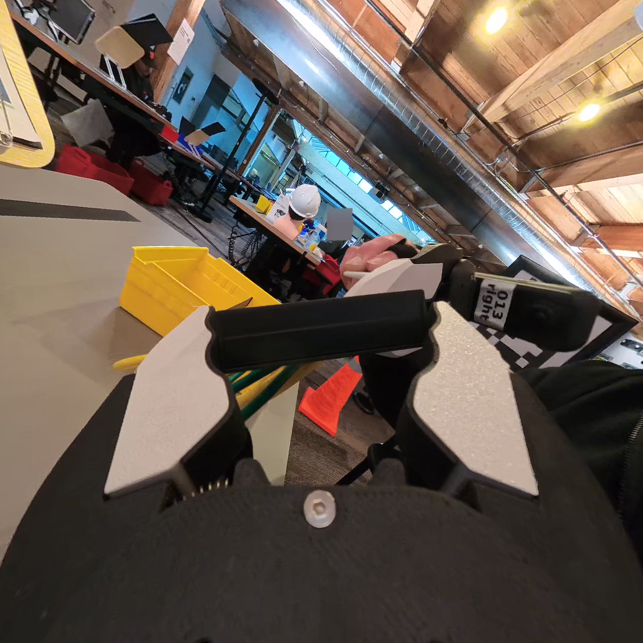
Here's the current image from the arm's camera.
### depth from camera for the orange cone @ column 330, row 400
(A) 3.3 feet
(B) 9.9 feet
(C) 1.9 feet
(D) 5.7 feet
(D) 5.7 feet

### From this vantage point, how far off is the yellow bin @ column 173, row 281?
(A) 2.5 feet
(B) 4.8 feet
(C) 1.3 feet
(C) 1.3 feet

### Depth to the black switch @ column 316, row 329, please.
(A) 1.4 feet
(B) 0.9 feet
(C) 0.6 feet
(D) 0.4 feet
(D) 0.4 feet

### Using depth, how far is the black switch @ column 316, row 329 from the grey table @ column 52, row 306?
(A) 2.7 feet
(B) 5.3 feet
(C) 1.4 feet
(C) 1.4 feet

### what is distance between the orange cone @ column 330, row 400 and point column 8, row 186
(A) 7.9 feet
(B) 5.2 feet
(B) 5.2 feet

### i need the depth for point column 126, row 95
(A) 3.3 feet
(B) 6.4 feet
(B) 6.4 feet

